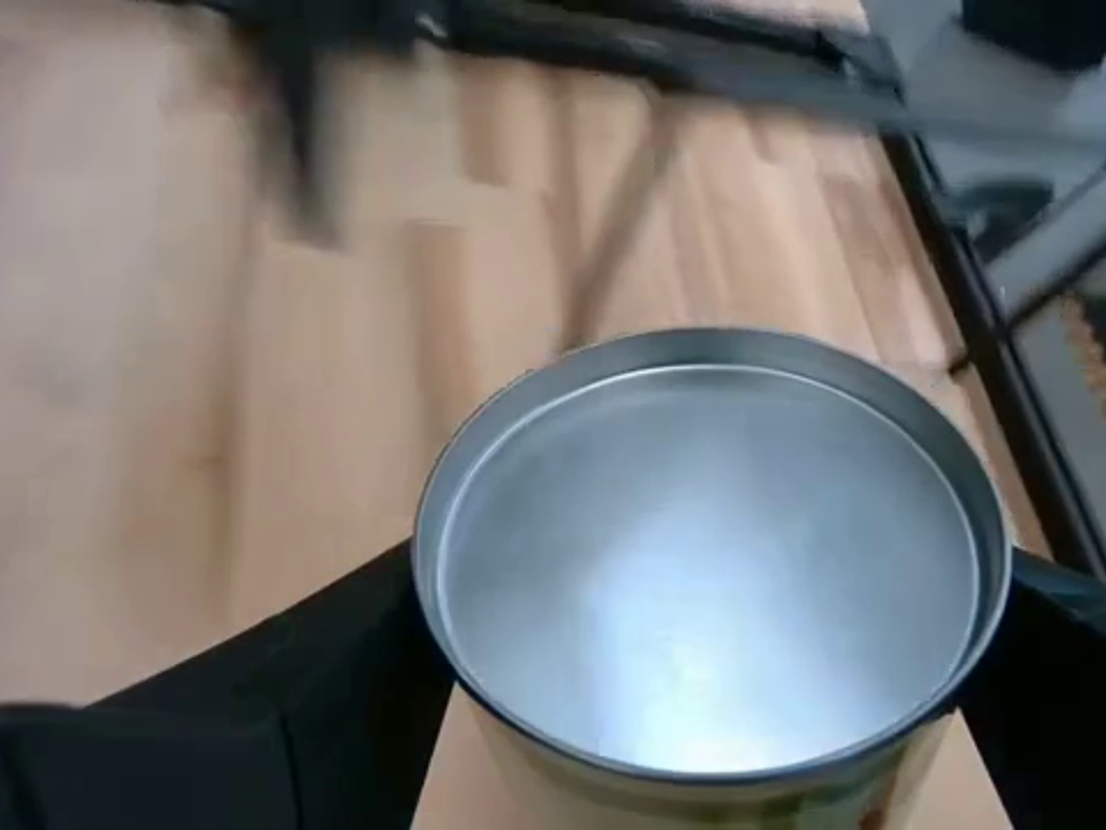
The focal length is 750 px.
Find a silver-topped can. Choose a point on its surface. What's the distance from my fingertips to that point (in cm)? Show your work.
Where the fingertips would meet: pixel (705, 545), depth ~ 10.9 cm
Silver-topped can: pixel (710, 554), depth ~ 9.6 cm
Ahead = object depth - fingertip depth = 9.6 - 10.9 = -1.3 cm
Right of the fingertips ~ -0.1 cm
Down from the fingertips ~ -0.1 cm
Straight-line distance = sqrt(ahead**2 + right**2 + down**2) = sqrt((-1.3)**2 + (-0.1)**2 + (-0.1)**2) = 1.3 cm
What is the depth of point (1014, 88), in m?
2.119
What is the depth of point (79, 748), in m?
0.040
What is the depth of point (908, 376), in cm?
37.1
